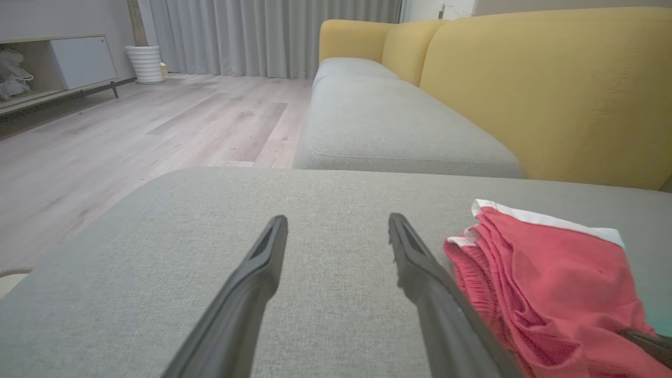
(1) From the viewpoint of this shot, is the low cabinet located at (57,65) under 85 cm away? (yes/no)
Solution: no
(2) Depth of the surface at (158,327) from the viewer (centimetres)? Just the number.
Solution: 18.9
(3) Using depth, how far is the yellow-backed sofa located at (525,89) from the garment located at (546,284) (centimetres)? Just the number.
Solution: 71.1
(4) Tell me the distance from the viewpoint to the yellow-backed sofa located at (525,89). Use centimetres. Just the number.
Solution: 67.2
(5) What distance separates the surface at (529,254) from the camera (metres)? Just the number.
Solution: 0.199
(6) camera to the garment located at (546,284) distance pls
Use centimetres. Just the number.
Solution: 17.7
